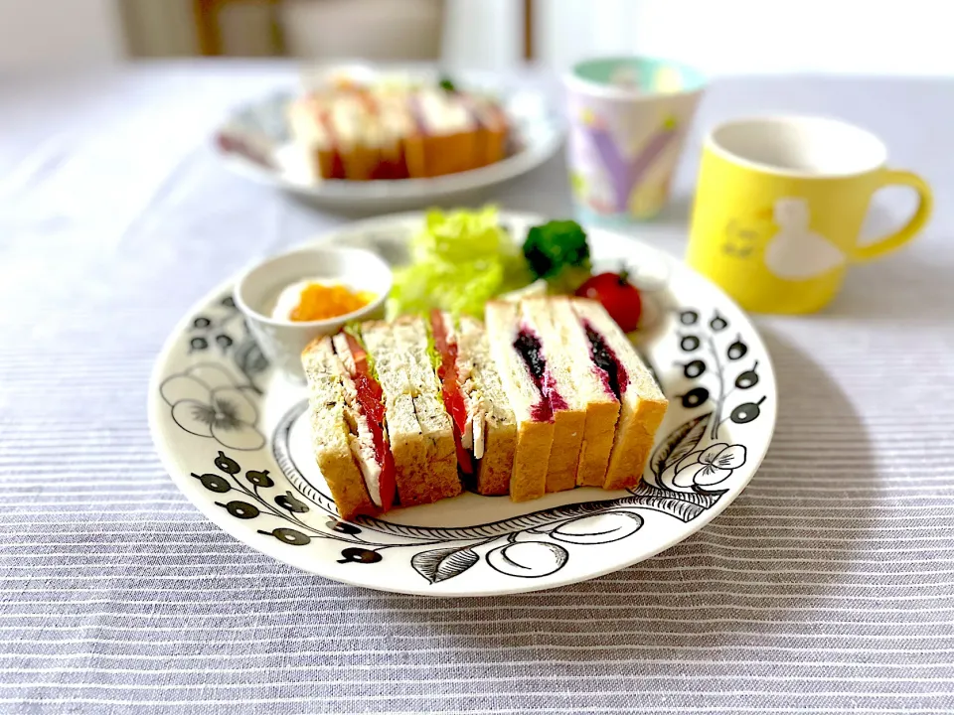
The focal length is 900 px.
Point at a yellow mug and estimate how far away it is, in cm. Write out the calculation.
Location: (791, 210)
Edge pixels: (686, 257), (914, 174)
Span in pixels = sqrt((914 - 686)**2 + (257 - 174)**2) = 243 px
Physical span ~ 12.4 cm
Depth = focal length * physical span / span in pixels = 900 * 12.4 / 243 = 45.9 cm
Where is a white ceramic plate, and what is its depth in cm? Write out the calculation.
Location: (467, 531)
Edge pixels: (164, 462), (770, 432)
Span in pixels = sqrt((770 - 164)**2 + (462 - 432)**2) = 607 px
Physical span ~ 24.7 cm
Depth = focal length * physical span / span in pixels = 900 * 24.7 / 607 = 36.6 cm
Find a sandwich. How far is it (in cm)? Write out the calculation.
Location: (481, 405)
Edge pixels: (311, 417), (660, 393)
Span in pixels = sqrt((660 - 311)**2 + (417 - 393)**2) = 350 px
Physical span ~ 14.3 cm
Depth = focal length * physical span / span in pixels = 900 * 14.3 / 350 = 36.8 cm
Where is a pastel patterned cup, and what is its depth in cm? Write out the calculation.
Location: (626, 133)
Edge pixels: (606, 222), (644, 58)
Span in pixels = sqrt((644 - 606)**2 + (222 - 58)**2) = 168 px
Physical span ~ 10.1 cm
Depth = focal length * physical span / span in pixels = 900 * 10.1 / 168 = 54.1 cm
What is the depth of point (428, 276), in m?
0.48
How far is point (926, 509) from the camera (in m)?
0.36
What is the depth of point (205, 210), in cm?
59.7
